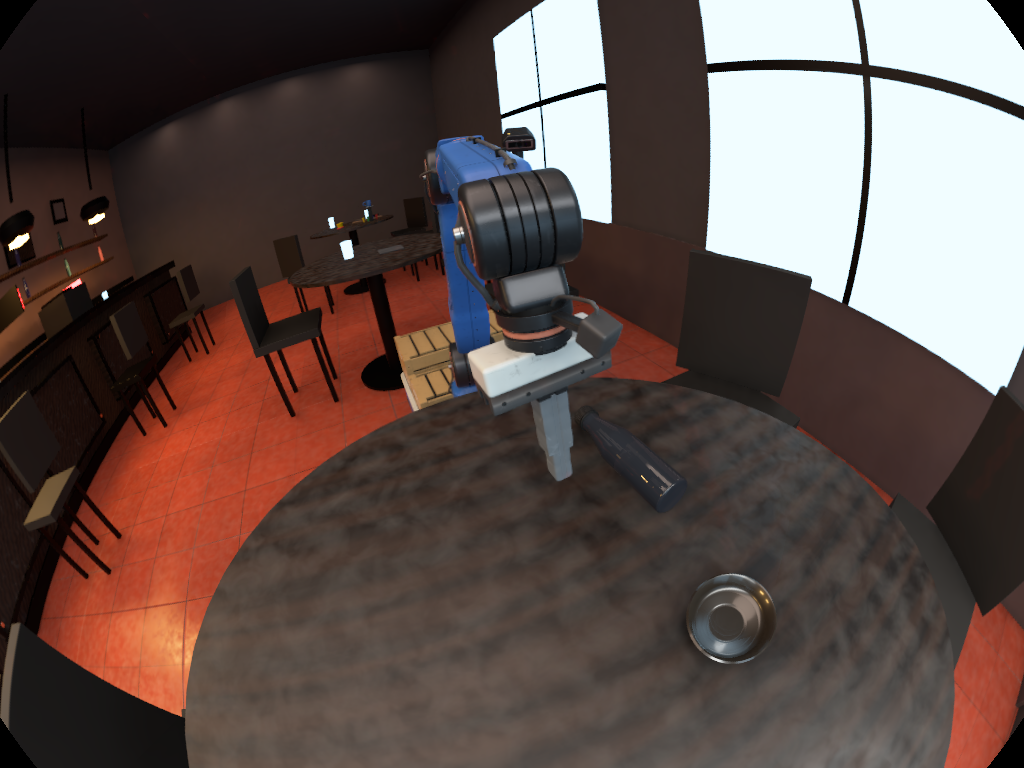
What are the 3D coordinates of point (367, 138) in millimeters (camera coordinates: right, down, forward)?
(-2387, -4056, 4821)

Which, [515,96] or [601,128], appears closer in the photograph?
[601,128]

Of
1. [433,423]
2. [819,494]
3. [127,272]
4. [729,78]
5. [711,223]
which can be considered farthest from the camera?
[127,272]

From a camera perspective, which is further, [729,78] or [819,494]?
[729,78]

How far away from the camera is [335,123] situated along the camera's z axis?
4.45 m

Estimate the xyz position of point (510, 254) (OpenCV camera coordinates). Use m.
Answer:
(-0.001, -0.096, 0.262)

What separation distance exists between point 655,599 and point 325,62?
7.14 meters

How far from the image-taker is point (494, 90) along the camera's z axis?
10.373 ft

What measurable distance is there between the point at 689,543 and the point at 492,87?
449.5 cm

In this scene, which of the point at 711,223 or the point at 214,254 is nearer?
the point at 711,223

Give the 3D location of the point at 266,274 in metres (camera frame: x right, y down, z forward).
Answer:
(-4.210, -1.878, 5.153)

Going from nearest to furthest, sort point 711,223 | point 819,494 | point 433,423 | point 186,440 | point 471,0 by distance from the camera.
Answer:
point 819,494 < point 433,423 < point 711,223 < point 186,440 < point 471,0

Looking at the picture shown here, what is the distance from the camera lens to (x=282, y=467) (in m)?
1.60

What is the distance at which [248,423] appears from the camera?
1.94 metres

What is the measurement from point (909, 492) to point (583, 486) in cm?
179.8

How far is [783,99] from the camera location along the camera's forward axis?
3.116 feet

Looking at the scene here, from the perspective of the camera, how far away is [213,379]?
99.60 inches

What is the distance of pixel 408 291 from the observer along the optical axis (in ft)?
12.10

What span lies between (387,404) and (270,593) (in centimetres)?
172.5

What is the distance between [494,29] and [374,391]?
3907mm

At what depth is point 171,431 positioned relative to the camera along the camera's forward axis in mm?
1920

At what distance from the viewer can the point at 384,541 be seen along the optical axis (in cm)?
40.4

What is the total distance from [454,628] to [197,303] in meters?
7.22
